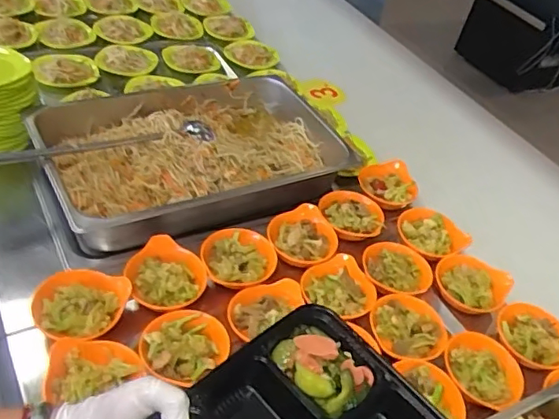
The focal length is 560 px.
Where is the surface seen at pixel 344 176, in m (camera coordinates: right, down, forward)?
(0.127, -0.064, 1.099)

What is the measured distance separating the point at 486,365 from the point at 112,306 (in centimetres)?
53.7

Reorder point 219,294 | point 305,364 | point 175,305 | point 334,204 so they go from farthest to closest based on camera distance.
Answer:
1. point 334,204
2. point 219,294
3. point 175,305
4. point 305,364

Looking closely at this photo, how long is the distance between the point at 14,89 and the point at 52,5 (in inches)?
17.27

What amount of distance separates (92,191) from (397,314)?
501 mm

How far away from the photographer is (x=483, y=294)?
912 millimetres

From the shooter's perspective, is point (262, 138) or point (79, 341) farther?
point (262, 138)

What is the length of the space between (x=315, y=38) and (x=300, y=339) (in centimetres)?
145.5

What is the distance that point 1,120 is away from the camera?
0.915m

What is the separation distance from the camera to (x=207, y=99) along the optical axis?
3.449ft

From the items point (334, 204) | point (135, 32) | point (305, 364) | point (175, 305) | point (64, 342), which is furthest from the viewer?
point (135, 32)

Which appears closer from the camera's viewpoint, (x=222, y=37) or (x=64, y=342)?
(x=64, y=342)

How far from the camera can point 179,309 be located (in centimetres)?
78.1

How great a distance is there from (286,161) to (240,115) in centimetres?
17.8

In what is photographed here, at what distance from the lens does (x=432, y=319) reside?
2.767 feet

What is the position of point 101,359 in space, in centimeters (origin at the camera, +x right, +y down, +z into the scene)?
(-22.4, 18.8, 70.6)

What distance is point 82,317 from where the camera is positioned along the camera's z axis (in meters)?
0.744

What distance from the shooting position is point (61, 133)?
978 mm

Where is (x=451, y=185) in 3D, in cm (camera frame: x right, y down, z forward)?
(41.5, -5.8, 135.4)

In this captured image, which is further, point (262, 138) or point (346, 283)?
point (262, 138)

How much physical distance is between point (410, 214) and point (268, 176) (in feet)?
0.877

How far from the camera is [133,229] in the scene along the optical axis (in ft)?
2.697

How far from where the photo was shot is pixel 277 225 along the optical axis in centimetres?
93.6
